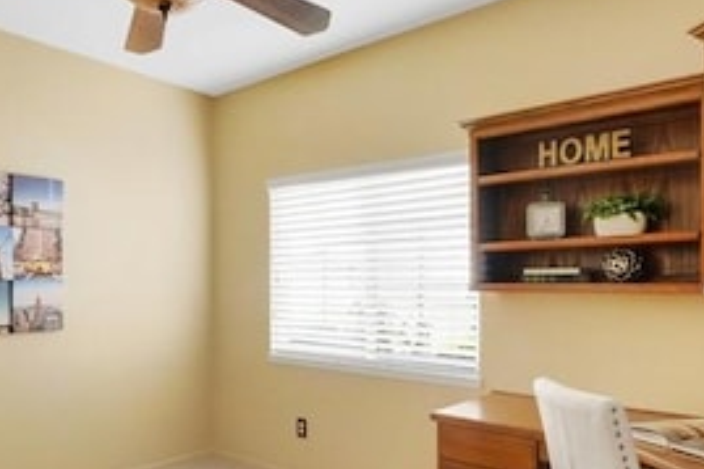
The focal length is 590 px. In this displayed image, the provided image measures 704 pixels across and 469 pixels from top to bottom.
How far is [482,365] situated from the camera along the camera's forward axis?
317 centimetres

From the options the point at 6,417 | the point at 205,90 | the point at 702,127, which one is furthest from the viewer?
the point at 205,90

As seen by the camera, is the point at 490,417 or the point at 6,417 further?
the point at 6,417

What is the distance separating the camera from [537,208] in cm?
296

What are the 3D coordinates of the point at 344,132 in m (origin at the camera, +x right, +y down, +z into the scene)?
(-0.09, -0.62, 3.83)

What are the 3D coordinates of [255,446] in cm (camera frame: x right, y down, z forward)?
(-71, 152, 407)

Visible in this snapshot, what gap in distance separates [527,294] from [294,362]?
5.30 ft

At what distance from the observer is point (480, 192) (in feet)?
10.2

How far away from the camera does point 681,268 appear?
2683mm

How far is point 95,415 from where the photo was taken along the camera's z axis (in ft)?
11.7

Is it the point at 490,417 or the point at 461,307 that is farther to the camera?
the point at 461,307

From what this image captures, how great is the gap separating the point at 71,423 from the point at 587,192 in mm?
3156

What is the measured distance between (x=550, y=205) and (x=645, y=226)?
41 centimetres

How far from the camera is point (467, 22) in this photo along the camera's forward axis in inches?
132

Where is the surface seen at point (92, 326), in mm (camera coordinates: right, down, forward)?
(-1682, 598, 3591)

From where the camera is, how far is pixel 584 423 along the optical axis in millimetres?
1729

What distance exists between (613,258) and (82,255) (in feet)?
9.65

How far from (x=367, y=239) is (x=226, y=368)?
152 cm

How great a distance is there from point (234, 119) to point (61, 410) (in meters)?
2.35

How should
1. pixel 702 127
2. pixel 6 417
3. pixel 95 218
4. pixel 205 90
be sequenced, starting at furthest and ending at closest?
1. pixel 205 90
2. pixel 95 218
3. pixel 6 417
4. pixel 702 127

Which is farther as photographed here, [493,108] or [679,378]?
[493,108]

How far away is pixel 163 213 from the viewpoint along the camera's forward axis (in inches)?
162

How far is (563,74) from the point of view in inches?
120
